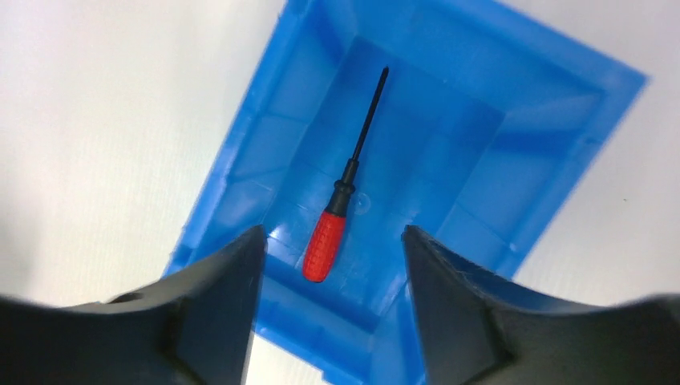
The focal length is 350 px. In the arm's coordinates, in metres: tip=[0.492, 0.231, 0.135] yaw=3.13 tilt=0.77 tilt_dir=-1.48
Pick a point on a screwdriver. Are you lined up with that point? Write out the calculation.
Screwdriver: at (326, 237)
Going straight down, the gripper lands at: (352, 197)
Error right in the picture ~ -0.019 m
Error up in the picture ~ -0.029 m
Picture right, in the arm's axes = (cos(yaw), sin(yaw)) = (cos(3.13), sin(3.13)) = (-1.000, 0.012)
Picture up, in the arm's axes = (-sin(yaw), cos(yaw)) = (-0.012, -1.000)
Move = error right * picture right + error up * picture up = -0.019 * (-1.000, 0.012) + (-0.029) * (-0.012, -1.000) = (0.019, 0.029) m
Target = tip + move = (0.492, 0.231) + (0.019, 0.029) = (0.511, 0.260) m
Distance to move = sqrt(0.019**2 + 0.029**2) = 0.035 m
Lined up (within 0.02 m)? 0.035 >= 0.02, so no
